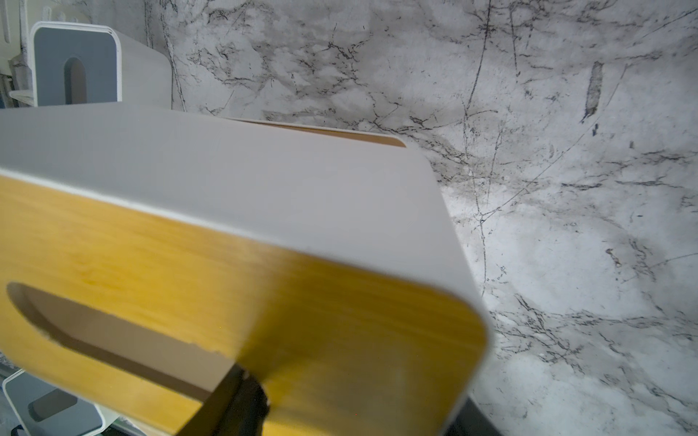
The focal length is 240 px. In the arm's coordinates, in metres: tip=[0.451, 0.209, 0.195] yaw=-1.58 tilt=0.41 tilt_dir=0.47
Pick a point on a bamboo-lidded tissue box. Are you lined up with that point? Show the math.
Bamboo-lidded tissue box: pixel (204, 242)
Spot straight below the gripper: (374, 242)
Error right in the image ≈ -0.020 m
Error up in the image ≈ 0.049 m
Image right, in the arm's axes = (cos(yaw), sin(yaw)) = (cos(-1.58), sin(-1.58)) = (-0.009, -1.000)
Image up, in the arm's axes = (-sin(yaw), cos(yaw)) = (1.000, -0.009)
Move = error right × image right + error up × image up = -0.020 × (-0.009, -1.000) + 0.049 × (1.000, -0.009) = (0.049, 0.020) m
Target = tip + move = (0.451, 0.209) + (0.049, 0.020) = (0.500, 0.229) m
Length of the move = √(0.049² + 0.020²) = 0.053 m
Lined up (within 0.02 m)? 0.053 ≥ 0.02, so no
